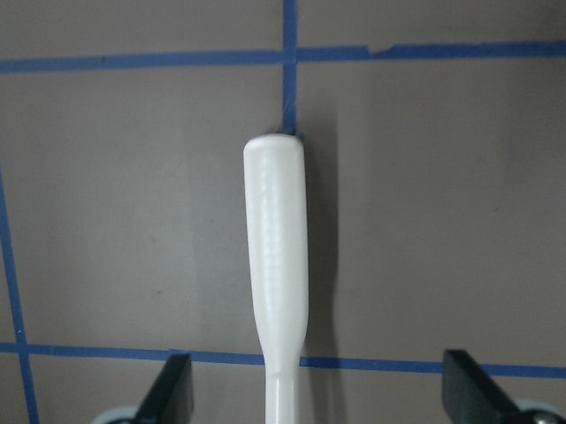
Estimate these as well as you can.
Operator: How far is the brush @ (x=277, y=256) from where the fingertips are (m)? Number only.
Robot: 0.108
